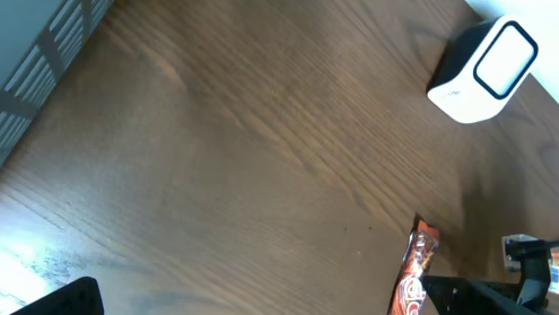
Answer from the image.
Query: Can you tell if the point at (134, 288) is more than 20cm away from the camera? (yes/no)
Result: yes
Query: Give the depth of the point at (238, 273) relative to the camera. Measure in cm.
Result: That's 41.6cm.
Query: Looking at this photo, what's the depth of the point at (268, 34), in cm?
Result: Roughly 43.2cm.
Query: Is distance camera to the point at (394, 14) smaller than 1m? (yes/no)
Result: yes
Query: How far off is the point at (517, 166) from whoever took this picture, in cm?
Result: Close to 60.6cm.
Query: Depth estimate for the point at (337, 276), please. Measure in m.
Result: It's roughly 0.468m from the lens.
